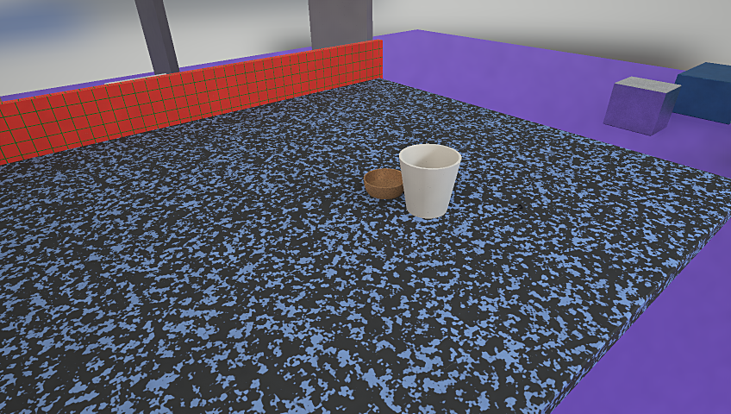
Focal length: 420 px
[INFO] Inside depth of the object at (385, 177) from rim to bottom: 1.6 centimetres
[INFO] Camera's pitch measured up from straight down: 59 degrees
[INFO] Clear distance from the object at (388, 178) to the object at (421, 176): 1.3 centimetres
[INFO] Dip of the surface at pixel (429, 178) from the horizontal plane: 81 degrees
